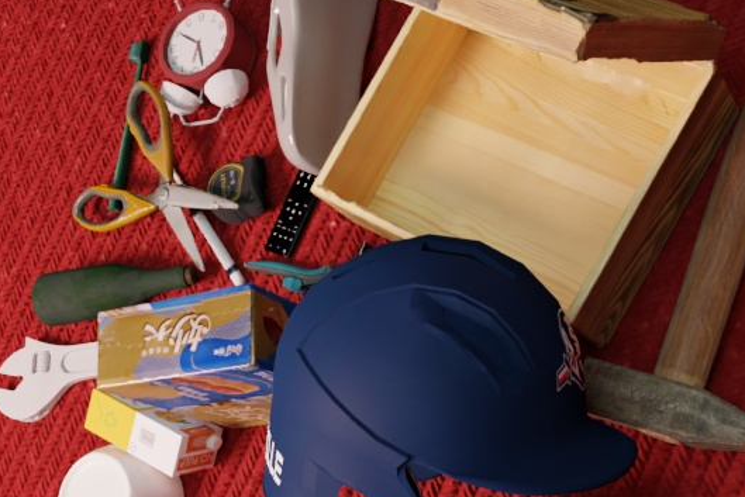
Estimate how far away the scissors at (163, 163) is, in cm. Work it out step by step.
Edges: (152, 84), (82, 227)
Real span across the view ≈ 15.7 cm
Span in the image = √((152 - 82)² + (227 - 84)²) = 159 px
Focal length ≈ 1290 px
Depth = focal length × real span / span in the image = 1290 × 15.7 / 159 = 127.4 cm
